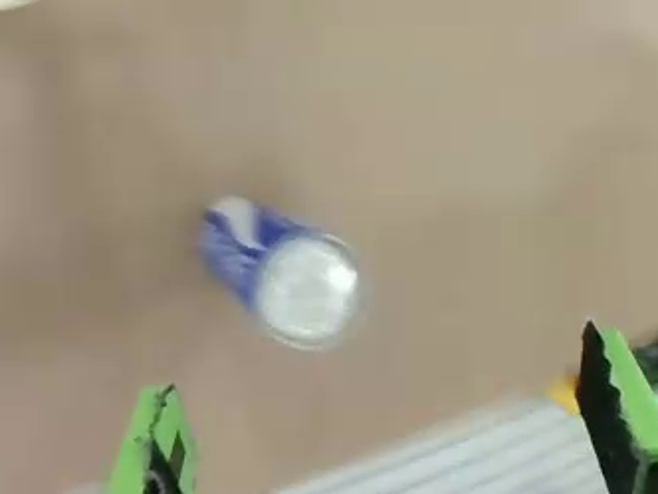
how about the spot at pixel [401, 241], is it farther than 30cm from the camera Yes.
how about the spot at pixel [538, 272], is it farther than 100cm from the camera No.
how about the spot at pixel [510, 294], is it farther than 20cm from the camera Yes.
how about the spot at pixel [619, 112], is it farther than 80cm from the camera No.
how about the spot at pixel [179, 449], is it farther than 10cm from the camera Yes.
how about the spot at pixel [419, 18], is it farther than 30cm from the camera Yes.
